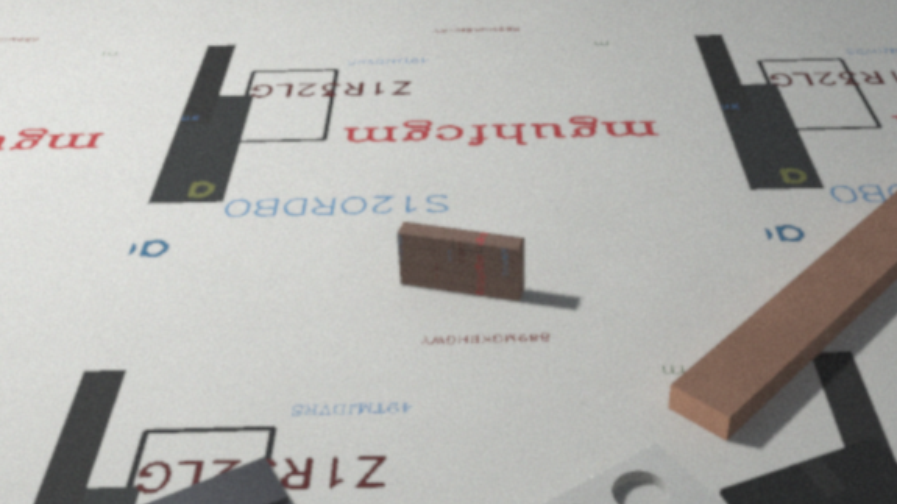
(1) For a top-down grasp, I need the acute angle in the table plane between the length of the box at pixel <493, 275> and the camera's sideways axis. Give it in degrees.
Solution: 16°
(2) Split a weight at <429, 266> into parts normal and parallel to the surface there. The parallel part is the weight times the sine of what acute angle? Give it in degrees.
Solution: 90°
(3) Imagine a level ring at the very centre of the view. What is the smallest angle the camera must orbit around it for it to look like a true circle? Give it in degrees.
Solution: 54°
